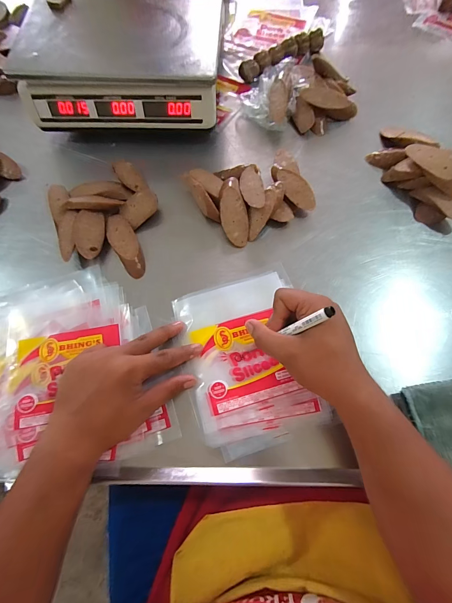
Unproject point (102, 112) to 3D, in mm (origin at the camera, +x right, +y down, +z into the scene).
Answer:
(-209, -319, 512)

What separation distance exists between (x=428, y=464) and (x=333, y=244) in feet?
0.984

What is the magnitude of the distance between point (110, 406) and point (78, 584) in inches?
43.68

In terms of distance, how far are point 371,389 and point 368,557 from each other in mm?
220

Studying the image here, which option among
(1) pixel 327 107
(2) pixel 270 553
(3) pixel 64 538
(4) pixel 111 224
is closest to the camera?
(3) pixel 64 538

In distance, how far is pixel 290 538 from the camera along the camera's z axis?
0.373 metres

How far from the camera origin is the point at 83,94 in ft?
1.619

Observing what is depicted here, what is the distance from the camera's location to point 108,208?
1.516ft

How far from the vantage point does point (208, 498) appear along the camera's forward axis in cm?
40.5

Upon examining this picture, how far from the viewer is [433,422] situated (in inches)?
13.71

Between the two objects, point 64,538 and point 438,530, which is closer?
point 438,530

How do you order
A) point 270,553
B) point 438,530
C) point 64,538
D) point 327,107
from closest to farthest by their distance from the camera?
point 438,530 → point 64,538 → point 270,553 → point 327,107

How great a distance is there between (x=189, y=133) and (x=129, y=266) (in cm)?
29.1

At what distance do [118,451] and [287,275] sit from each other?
12.44 inches

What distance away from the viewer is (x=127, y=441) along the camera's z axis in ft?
1.174

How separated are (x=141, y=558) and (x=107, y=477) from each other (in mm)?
158

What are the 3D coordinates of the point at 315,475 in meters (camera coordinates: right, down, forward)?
(0.115, 0.222, 0.384)

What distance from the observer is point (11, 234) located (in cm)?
48.6

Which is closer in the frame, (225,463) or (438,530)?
(438,530)

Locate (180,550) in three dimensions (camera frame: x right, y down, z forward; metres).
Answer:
(-0.057, 0.309, 0.370)

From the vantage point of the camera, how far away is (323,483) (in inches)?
15.12

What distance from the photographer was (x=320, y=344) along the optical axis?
30.8 cm
